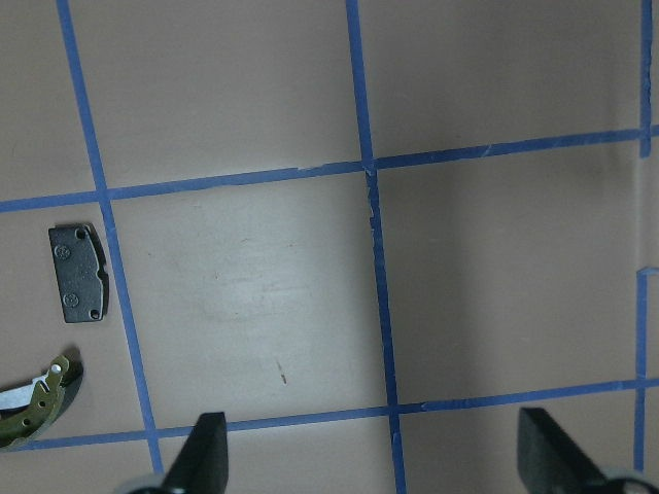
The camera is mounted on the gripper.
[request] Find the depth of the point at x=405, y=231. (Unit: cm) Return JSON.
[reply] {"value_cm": 43.4}
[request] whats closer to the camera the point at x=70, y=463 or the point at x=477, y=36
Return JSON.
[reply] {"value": "point at x=477, y=36"}
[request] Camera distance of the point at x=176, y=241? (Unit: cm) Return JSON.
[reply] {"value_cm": 43.6}
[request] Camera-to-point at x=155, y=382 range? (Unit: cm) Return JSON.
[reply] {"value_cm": 46.4}
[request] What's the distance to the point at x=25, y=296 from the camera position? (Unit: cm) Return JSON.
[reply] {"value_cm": 44.6}
